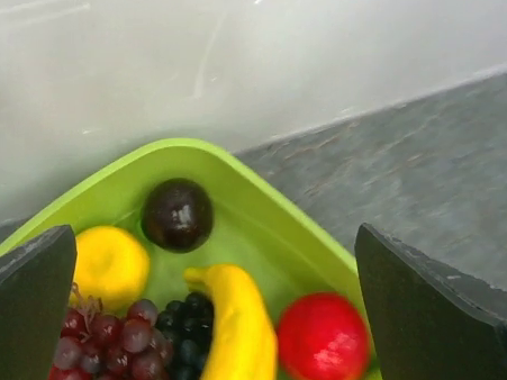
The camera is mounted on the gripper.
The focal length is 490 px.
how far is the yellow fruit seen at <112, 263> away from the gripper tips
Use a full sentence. The yellow fruit seen at <112, 263> lies roughly 25.3 cm from the fingertips.
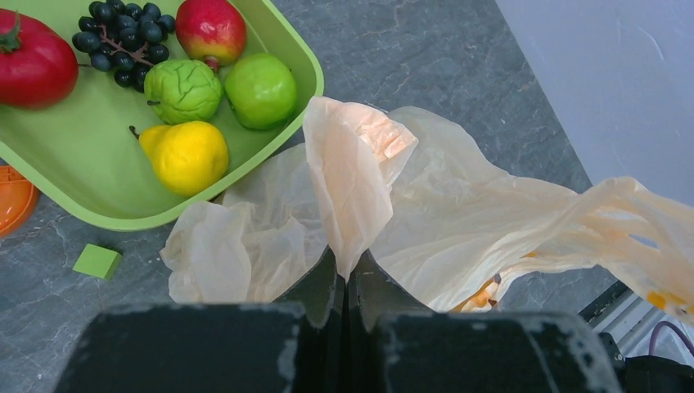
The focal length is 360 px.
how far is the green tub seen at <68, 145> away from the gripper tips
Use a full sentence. The green tub seen at <68, 145> lies roughly 33.9 cm from the fingertips.
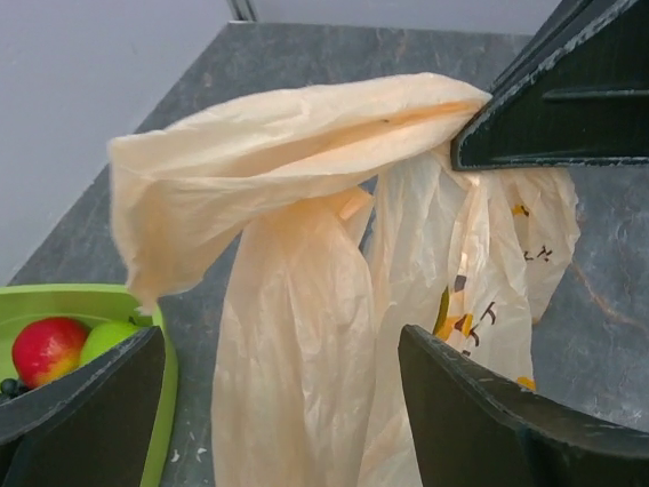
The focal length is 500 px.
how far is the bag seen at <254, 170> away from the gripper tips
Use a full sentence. The bag seen at <254, 170> lies roughly 5.0 cm from the fingertips.
